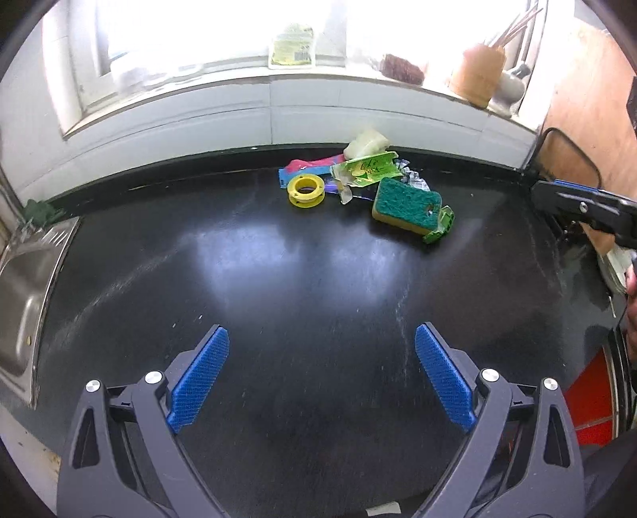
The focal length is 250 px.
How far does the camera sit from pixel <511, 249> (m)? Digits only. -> 0.351
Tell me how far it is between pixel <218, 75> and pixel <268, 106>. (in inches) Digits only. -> 4.5
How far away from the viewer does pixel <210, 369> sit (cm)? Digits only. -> 9.0
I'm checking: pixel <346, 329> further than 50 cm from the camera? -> nope
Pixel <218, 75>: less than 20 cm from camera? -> nope
